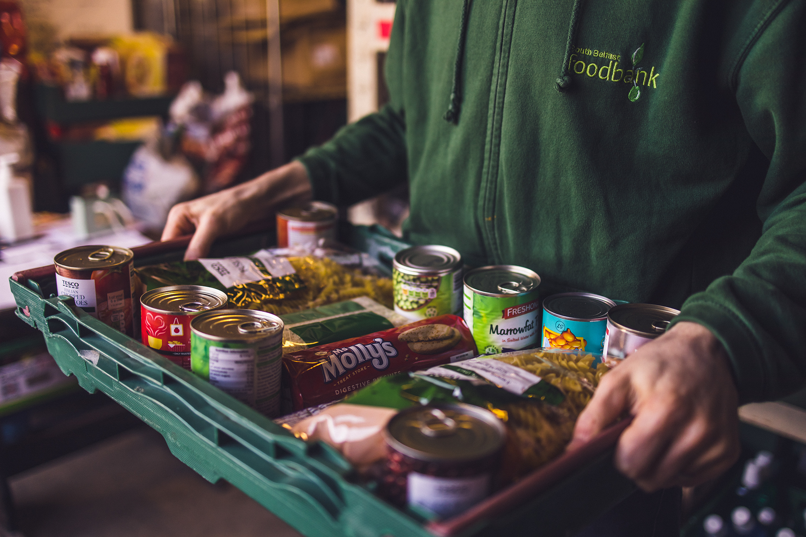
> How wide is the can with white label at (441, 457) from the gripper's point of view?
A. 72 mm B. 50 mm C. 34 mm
A
